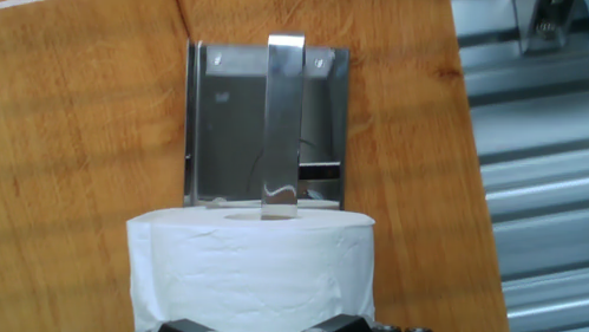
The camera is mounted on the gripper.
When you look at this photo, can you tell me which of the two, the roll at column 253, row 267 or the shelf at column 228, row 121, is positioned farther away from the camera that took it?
The shelf
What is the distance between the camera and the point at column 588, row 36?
35.9 cm
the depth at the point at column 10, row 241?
32.7 cm
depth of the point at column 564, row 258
35.6 cm
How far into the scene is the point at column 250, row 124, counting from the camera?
33.6 cm
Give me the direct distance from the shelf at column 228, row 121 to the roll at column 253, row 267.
14.4 cm
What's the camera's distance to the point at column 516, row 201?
35.4 cm
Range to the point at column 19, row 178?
32.8 cm
